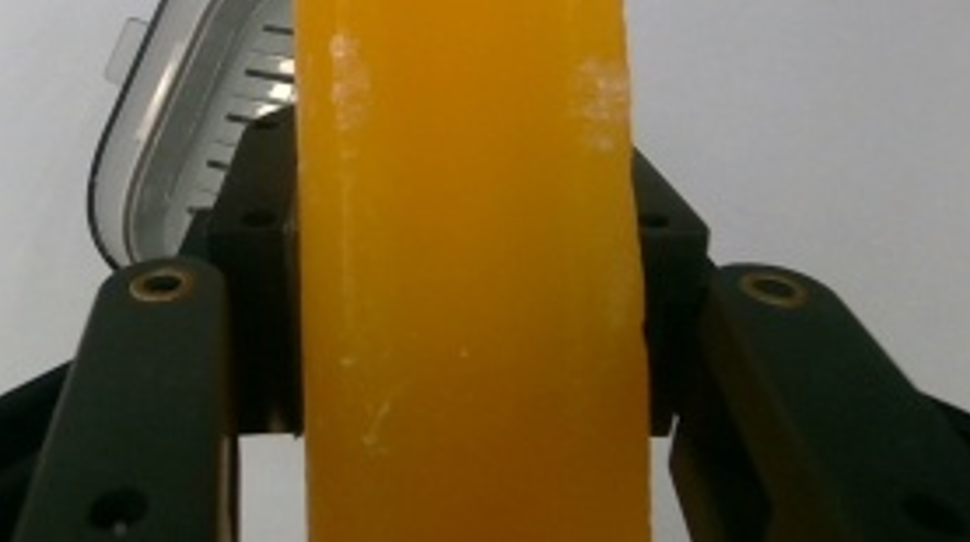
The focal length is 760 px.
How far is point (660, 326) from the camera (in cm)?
8.3
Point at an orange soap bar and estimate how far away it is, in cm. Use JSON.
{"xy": [474, 389], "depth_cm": 7.5}
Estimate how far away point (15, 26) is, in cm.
30.1
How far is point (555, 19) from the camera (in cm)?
7.9
